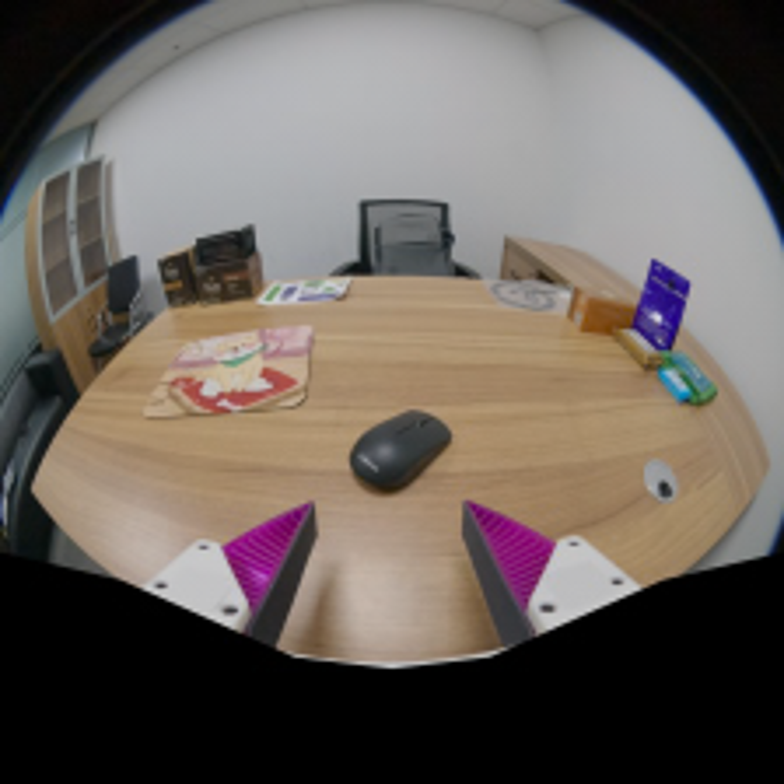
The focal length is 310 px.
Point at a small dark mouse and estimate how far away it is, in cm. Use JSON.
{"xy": [397, 449], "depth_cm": 27.0}
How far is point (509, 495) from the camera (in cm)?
26.1
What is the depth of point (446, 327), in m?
0.51
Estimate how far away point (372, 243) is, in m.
1.28
